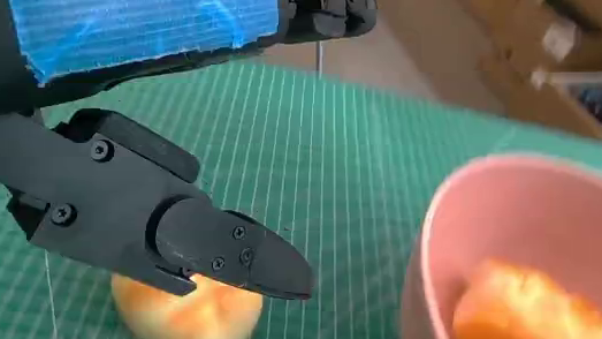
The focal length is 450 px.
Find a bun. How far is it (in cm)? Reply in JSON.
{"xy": [187, 318], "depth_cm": 21.0}
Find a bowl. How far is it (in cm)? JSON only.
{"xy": [457, 225], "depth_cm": 25.0}
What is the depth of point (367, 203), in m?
0.33
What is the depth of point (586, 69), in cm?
158.5
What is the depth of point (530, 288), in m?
0.22
